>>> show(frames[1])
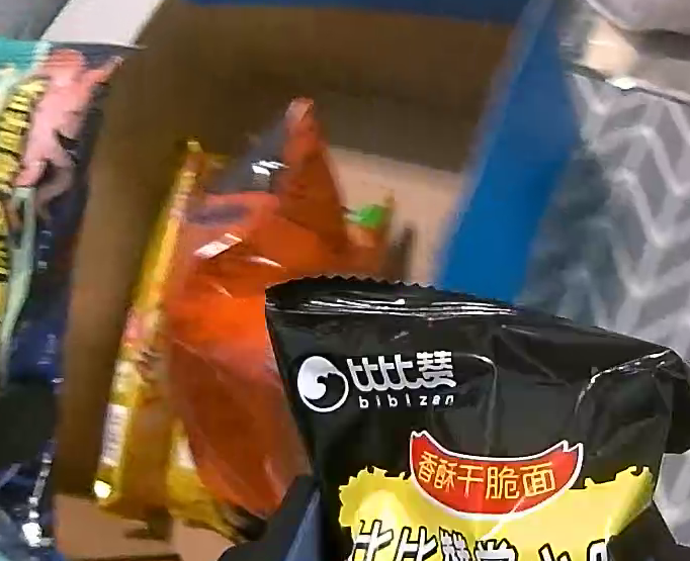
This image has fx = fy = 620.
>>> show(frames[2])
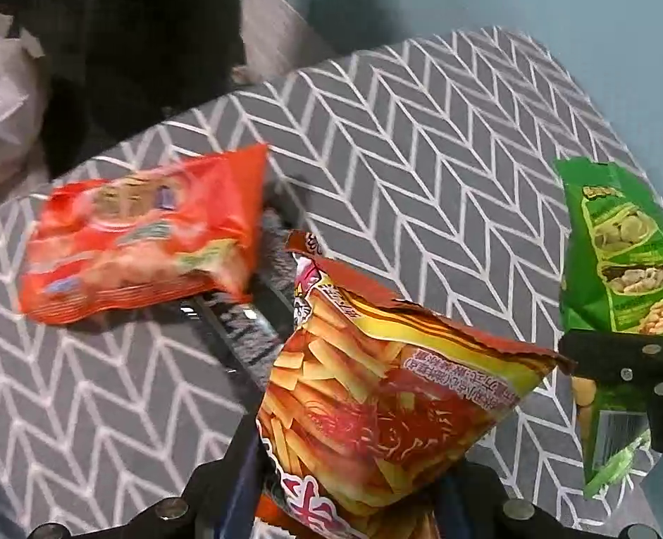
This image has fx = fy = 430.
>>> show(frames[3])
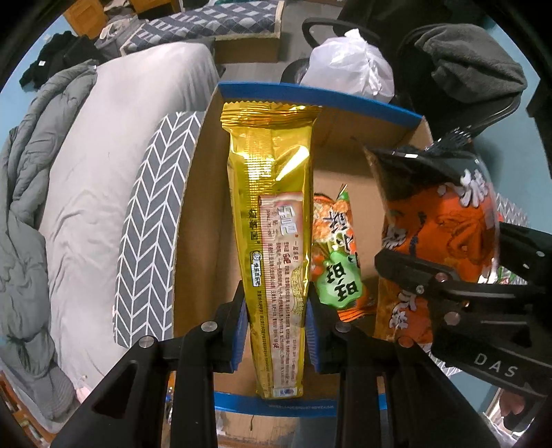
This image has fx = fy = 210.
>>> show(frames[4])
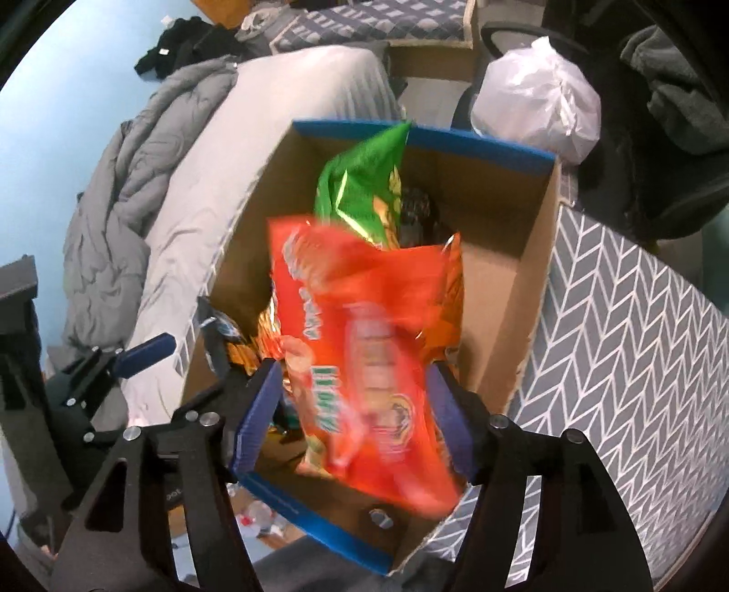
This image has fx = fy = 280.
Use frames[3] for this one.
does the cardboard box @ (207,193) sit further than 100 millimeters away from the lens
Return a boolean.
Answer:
true
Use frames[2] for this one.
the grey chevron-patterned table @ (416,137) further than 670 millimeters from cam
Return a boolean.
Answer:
false
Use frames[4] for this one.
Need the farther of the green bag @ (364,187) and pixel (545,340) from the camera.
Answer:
When the green bag @ (364,187) and pixel (545,340) are compared by camera distance, the farther is pixel (545,340).
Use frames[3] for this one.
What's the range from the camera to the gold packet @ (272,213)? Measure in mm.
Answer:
The gold packet @ (272,213) has a depth from the camera of 84 millimeters.
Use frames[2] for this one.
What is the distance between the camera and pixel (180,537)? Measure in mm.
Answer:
Looking through the camera, pixel (180,537) is about 65 millimeters away.
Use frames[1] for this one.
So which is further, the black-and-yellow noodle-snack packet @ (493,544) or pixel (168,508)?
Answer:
In terms of distance to the camera, between the black-and-yellow noodle-snack packet @ (493,544) and pixel (168,508) the larger belongs to pixel (168,508).
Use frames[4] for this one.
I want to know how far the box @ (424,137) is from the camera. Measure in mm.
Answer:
The box @ (424,137) has a depth from the camera of 172 millimeters.
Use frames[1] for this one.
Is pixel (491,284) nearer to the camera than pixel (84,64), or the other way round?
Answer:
Of pixel (491,284) and pixel (84,64), the one nearer the lens is pixel (84,64).
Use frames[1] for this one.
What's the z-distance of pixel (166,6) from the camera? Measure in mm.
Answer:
Looking through the camera, pixel (166,6) is about 320 millimeters away.
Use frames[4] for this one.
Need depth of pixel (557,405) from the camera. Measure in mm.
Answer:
Pixel (557,405) is at a depth of 188 millimeters.
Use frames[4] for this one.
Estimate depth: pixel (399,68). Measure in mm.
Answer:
Looking through the camera, pixel (399,68) is about 1073 millimeters away.
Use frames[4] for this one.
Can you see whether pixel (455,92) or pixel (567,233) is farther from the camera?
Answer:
Looking at pixel (455,92) and pixel (567,233), the one further back is pixel (455,92).
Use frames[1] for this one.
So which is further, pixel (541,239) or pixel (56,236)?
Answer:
Between pixel (56,236) and pixel (541,239), the one that lies farther from the camera is pixel (541,239).
